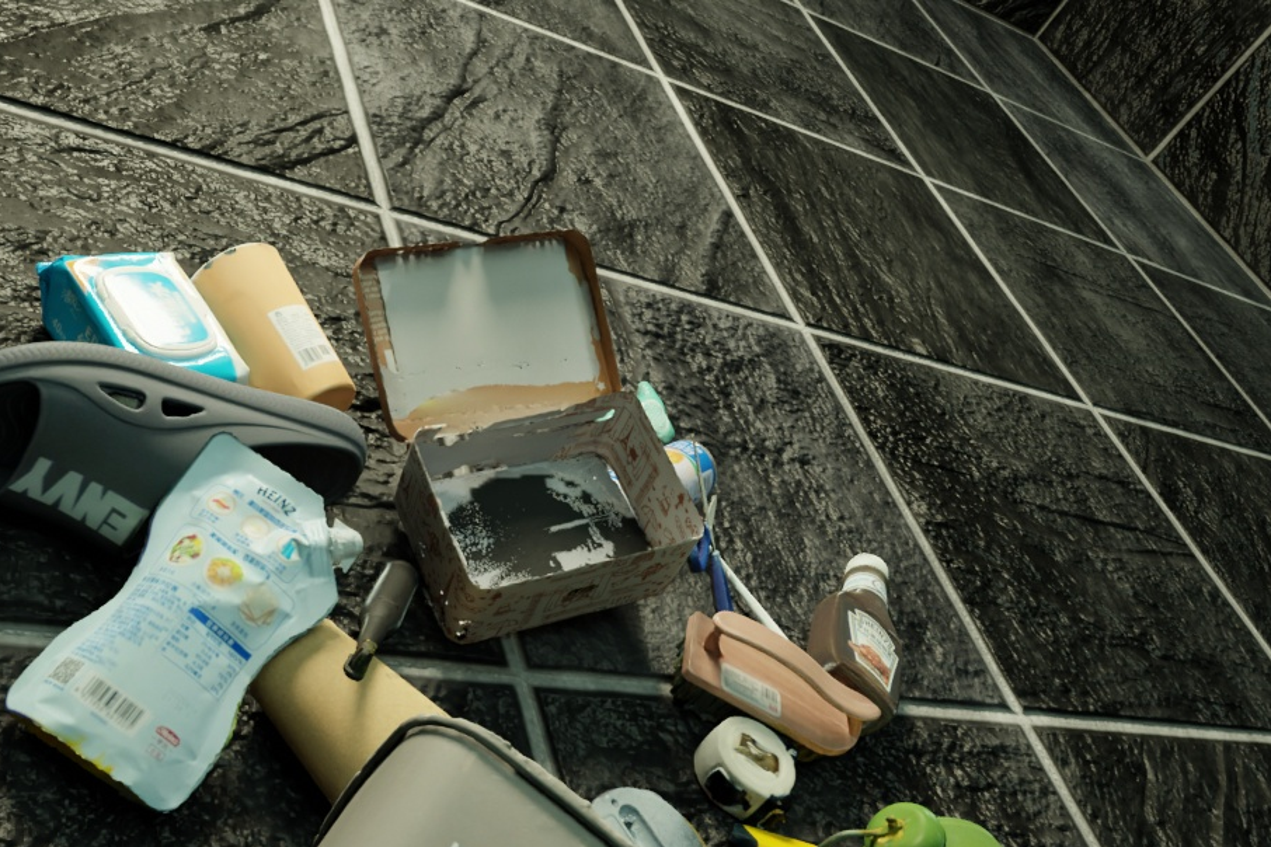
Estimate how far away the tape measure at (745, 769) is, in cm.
86.4
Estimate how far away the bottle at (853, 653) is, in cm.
101.7
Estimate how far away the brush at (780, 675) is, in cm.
90.2
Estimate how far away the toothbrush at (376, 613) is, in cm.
72.9
